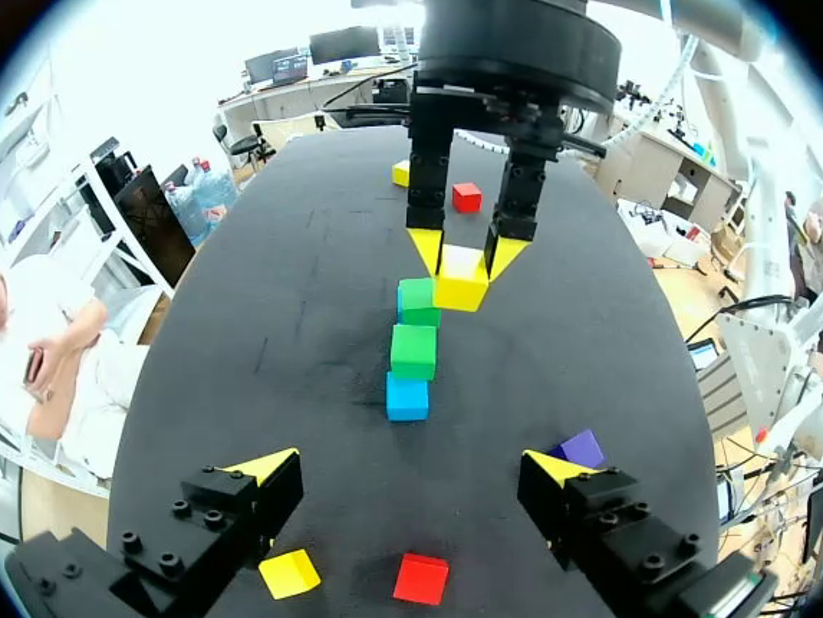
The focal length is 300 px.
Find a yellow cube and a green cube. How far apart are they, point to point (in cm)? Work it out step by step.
Yellow cube: pixel (460, 291), depth ≈ 18.6 cm
Green cube: pixel (412, 341), depth ≈ 20.9 cm
Gap in the image plane ≈ 4.3 cm
Depth gap = 20.9 - 18.6 = 2.3 cm
Straight-line distance = sqrt(gap in the image plane^2 + depth gap^2) = sqrt(4.3^2 + 2.3^2) = 4.9 cm
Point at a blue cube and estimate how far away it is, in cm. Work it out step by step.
Location: (405, 394)
Edge pixels: (387, 396), (427, 396)
Size in the image = 427 - 387 = 40 px
Actual size ≈ 2.9 cm
Distance = focal length * actual size / size in the image = 300 * 2.9 / 40 = 21.8 cm
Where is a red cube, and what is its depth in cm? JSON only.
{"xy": [421, 575], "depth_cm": 15.2}
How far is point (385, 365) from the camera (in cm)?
26.6
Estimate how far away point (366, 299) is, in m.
0.30
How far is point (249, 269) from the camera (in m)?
0.34
